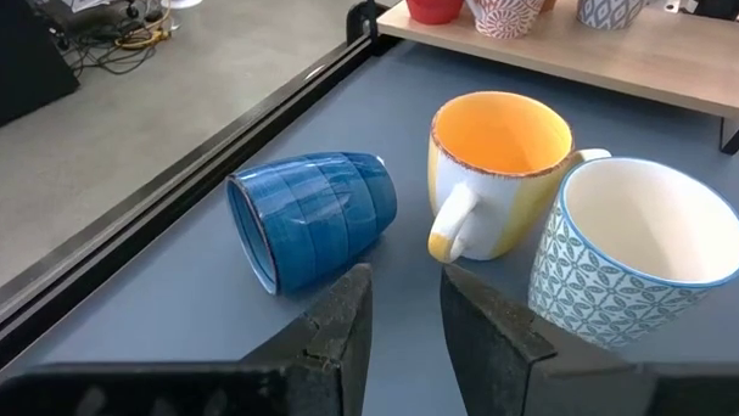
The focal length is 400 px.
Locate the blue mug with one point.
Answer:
[313,220]

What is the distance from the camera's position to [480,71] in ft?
1.580

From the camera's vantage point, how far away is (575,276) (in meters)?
0.197

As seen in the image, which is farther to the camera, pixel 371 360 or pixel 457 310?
pixel 371 360

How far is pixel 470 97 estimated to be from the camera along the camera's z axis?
266 millimetres

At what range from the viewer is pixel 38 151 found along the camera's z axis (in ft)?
6.274

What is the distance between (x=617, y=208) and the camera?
0.231m

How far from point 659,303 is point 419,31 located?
0.396m

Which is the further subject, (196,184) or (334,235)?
(196,184)

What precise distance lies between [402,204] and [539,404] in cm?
28.6

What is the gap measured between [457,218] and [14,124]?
2.710m

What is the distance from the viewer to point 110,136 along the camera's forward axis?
196.2 centimetres

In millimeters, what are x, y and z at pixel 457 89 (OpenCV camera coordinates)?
(102, -138, 458)

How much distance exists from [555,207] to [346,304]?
167 millimetres

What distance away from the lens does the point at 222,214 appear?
34.2 centimetres

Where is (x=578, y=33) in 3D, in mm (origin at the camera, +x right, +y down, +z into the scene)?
(242, -202, 452)

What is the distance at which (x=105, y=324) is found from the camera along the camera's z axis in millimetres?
277

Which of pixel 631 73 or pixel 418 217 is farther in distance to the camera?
pixel 631 73
